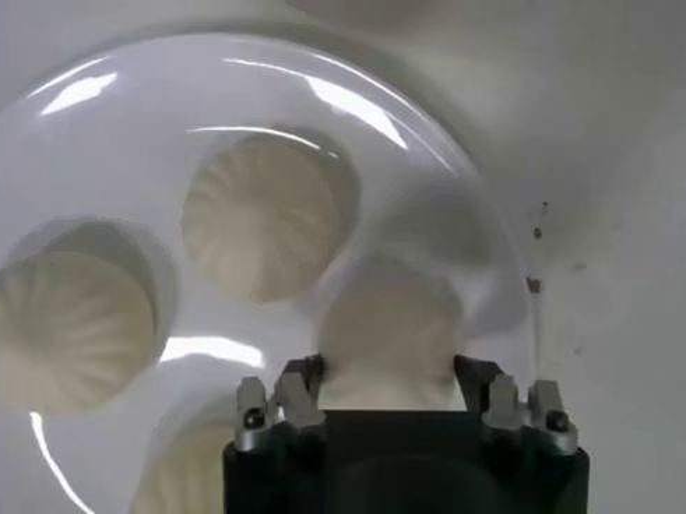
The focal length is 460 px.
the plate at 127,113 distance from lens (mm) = 240
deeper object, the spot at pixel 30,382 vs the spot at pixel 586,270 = spot at pixel 586,270
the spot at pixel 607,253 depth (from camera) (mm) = 257
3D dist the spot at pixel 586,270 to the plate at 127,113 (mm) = 261
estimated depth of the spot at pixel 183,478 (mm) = 230
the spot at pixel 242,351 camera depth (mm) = 249
